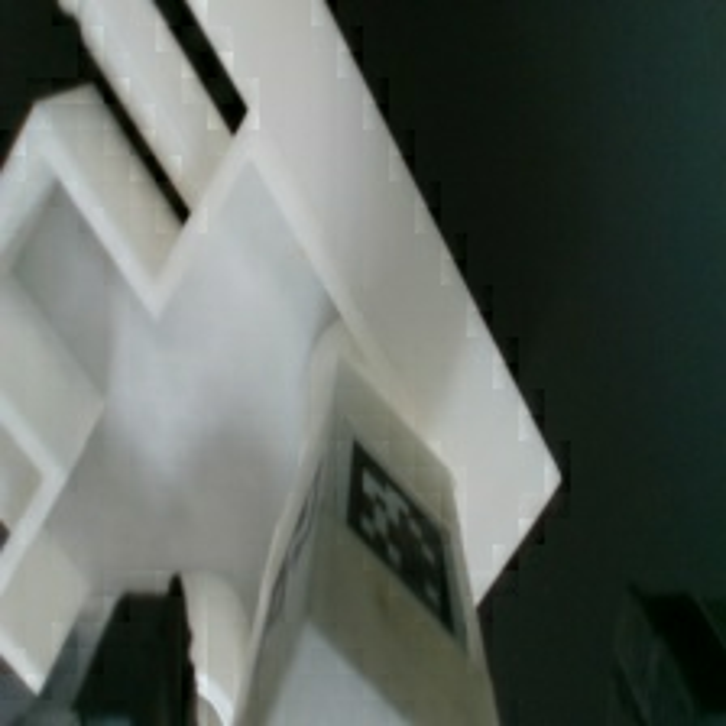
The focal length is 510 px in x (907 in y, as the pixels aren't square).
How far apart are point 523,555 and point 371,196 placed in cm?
10.2

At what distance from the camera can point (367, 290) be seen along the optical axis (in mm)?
127

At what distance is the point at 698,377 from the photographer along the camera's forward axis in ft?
0.578

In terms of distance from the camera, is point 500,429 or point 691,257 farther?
point 691,257

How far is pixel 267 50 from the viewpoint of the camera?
0.114m

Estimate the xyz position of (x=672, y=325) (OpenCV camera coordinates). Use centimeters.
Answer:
(10.1, -0.6, 17.1)

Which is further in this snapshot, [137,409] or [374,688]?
[137,409]

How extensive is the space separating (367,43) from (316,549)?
97mm

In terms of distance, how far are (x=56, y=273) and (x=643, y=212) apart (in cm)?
17.7

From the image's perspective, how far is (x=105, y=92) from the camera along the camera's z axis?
141 mm

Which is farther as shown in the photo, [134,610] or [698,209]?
[698,209]

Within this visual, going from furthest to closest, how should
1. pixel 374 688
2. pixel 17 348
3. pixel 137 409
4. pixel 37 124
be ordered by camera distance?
pixel 137 409
pixel 17 348
pixel 37 124
pixel 374 688

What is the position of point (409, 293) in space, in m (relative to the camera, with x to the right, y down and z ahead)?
(0.010, -0.009, 0.128)

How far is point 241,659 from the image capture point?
0.164 metres

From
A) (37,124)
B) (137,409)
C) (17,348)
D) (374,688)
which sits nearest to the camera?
(374,688)

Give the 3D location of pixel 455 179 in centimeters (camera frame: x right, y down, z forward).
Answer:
(2.6, -3.0, 15.4)

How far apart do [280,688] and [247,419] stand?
0.103 metres

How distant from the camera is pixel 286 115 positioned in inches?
4.60

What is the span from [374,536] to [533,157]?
10.0cm

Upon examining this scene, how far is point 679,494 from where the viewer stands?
184mm

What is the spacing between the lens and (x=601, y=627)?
0.192m

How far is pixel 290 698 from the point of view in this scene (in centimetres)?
6.2

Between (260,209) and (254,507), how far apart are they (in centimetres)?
5.5
